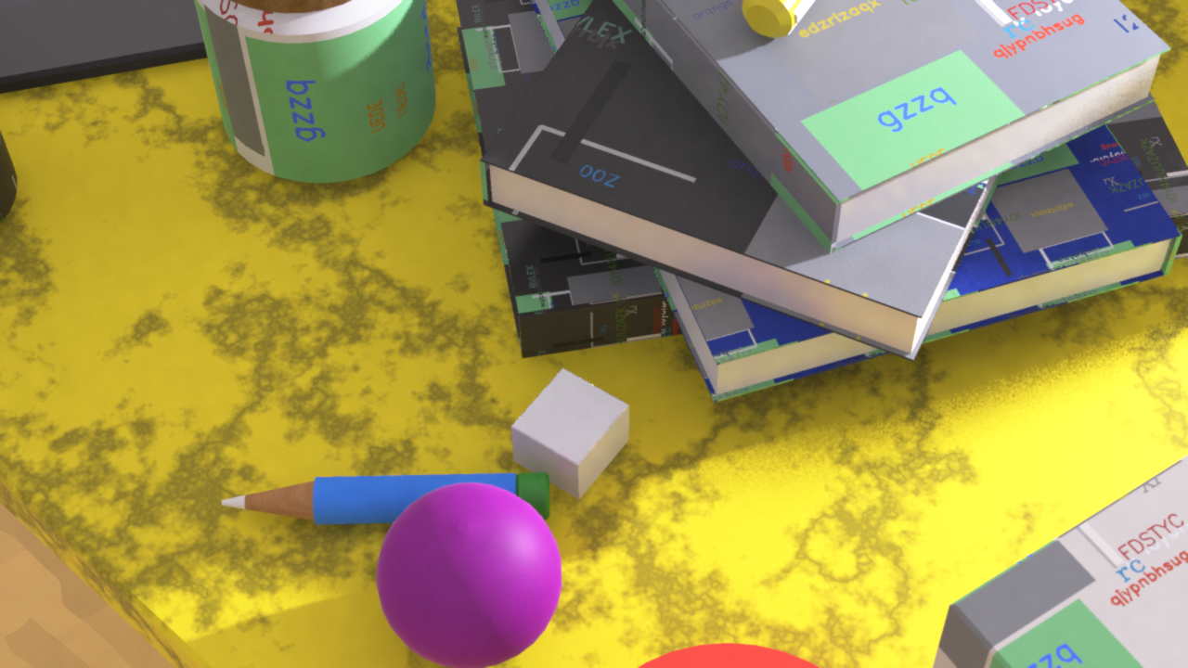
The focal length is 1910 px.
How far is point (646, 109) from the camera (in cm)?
64.9
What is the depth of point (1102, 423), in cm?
65.2
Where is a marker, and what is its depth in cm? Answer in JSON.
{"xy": [380, 495], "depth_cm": 62.0}
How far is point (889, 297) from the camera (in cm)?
59.8
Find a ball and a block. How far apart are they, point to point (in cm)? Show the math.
Ball: at (469, 575), depth ≈ 55.8 cm
Block: at (571, 432), depth ≈ 62.6 cm
Offset across the image ≈ 4.8 cm
Depth offset = 62.6 - 55.8 = 6.8 cm
Distance = √(offset across the image² + depth offset²) = √(4.8² + 6.8²) = 8.3 cm
